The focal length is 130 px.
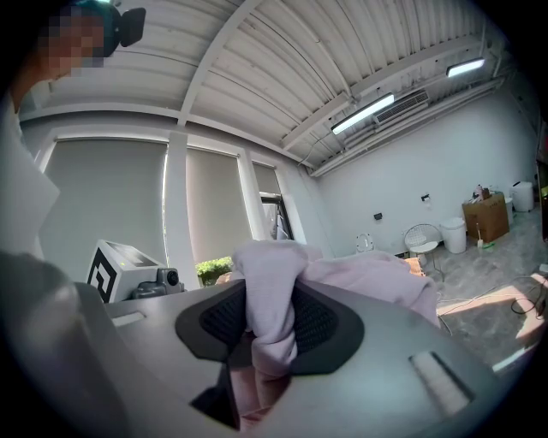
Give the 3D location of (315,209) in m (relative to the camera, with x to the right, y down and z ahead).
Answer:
(0.940, -0.190, 2.750)

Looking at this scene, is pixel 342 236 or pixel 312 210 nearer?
pixel 312 210

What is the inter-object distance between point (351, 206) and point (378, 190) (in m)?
0.738

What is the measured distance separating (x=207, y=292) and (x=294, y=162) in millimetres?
3091

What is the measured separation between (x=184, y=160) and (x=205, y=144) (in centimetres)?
48.0

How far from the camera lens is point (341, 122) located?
1634 millimetres

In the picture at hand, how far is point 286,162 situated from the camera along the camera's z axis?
254.1cm

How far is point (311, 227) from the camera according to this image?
236.0 cm

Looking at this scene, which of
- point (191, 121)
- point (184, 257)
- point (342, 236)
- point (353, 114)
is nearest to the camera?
point (184, 257)

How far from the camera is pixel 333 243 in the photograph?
2.876m

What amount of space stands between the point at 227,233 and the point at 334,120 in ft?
8.507

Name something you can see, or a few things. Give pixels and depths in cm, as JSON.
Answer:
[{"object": "cloth", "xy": [270, 312], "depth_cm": 7.8}]

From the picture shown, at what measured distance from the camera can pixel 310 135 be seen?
223.6 centimetres

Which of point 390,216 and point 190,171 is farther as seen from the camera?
point 390,216

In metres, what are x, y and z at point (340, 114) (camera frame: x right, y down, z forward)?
(1.186, -1.816, 1.754)

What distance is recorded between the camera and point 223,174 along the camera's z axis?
165.2 centimetres

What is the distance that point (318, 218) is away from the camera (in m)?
2.690

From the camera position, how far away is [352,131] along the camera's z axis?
2222 millimetres
